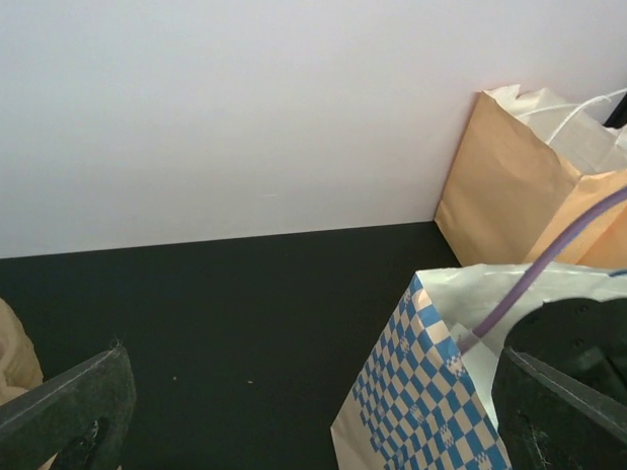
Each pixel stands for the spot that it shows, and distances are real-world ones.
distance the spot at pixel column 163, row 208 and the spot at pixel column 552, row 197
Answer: 20.4 inches
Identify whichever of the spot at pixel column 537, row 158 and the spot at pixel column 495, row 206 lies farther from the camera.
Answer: the spot at pixel column 495, row 206
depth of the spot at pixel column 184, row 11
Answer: 16.1 inches
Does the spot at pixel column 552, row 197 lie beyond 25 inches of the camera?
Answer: nope
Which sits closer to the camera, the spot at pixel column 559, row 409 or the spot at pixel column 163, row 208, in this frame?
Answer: the spot at pixel column 559, row 409
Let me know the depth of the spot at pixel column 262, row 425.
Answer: 17.3 inches
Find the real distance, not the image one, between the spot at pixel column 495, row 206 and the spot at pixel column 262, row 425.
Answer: 17.5 inches
